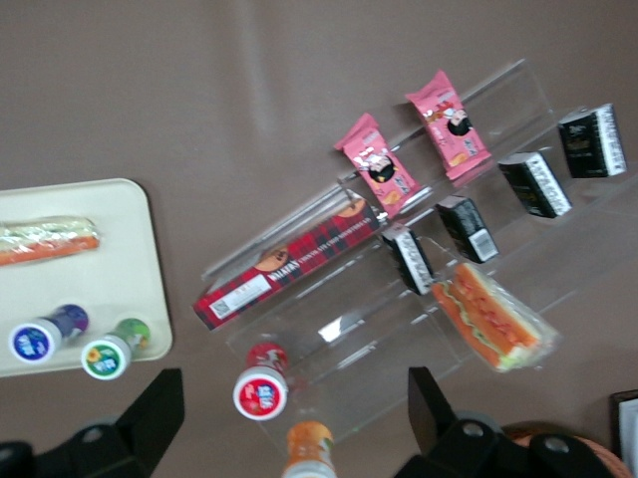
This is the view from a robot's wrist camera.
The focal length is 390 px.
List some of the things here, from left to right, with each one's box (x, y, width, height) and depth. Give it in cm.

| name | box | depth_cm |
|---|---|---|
| white tray | [0, 178, 172, 198] | 55.1 |
| wrapped sandwich | [0, 216, 100, 50] | 52.8 |
| purple bottle | [9, 305, 80, 59] | 47.6 |
| red plaid cookie box | [193, 199, 187, 131] | 43.9 |
| clear acrylic display stand | [204, 61, 434, 390] | 56.7 |
| orange bottle | [282, 421, 55, 57] | 40.0 |
| pink snack packet | [334, 114, 86, 104] | 47.0 |
| small black box | [382, 224, 52, 71] | 41.6 |
| pink snack packet | [406, 71, 84, 109] | 46.7 |
| wrapped sandwich | [432, 263, 128, 108] | 32.6 |
| small black box | [436, 195, 62, 68] | 40.7 |
| small black box | [498, 152, 74, 66] | 40.6 |
| small black box | [558, 104, 68, 74] | 41.0 |

